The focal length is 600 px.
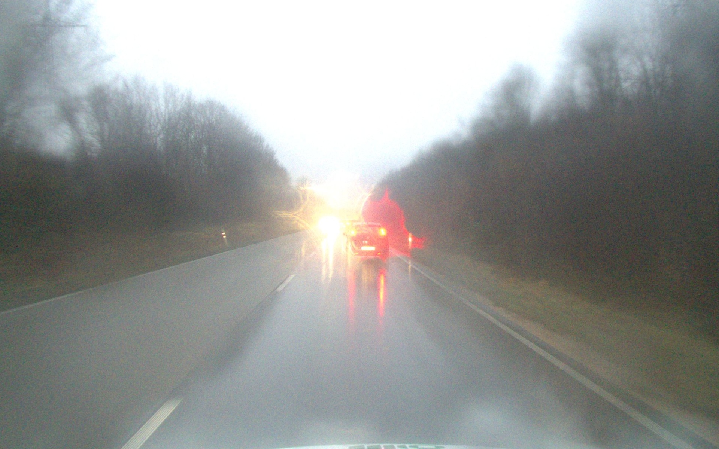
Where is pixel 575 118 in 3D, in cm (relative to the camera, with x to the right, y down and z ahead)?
(788, -369, 2271)

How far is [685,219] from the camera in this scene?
535 inches

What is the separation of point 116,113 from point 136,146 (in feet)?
21.2

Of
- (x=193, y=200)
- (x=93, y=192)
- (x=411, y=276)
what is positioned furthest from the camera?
(x=193, y=200)

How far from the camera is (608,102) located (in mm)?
21133

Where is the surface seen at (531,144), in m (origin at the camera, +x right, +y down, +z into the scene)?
(7.09, -3.11, 25.82)

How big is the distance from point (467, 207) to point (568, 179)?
1756cm

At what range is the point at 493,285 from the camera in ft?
46.0

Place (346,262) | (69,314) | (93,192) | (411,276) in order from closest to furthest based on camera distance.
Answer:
1. (69,314)
2. (346,262)
3. (93,192)
4. (411,276)

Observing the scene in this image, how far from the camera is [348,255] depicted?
22.4 m

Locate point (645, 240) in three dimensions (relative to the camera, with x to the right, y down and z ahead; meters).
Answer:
(6.98, 0.48, 15.08)

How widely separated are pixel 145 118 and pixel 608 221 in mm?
31829

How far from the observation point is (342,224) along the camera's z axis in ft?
194

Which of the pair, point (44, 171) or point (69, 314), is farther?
point (44, 171)

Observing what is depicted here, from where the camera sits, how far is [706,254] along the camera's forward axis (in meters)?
15.6

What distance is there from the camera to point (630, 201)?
18.4m

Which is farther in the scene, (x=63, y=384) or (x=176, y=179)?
(x=176, y=179)

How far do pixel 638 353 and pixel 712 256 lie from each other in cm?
993

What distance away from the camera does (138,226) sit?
2914 centimetres

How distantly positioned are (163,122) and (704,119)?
36597mm

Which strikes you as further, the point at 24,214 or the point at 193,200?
the point at 193,200

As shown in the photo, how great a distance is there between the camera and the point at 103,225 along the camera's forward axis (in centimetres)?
2520

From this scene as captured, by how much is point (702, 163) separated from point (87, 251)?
19.5 metres
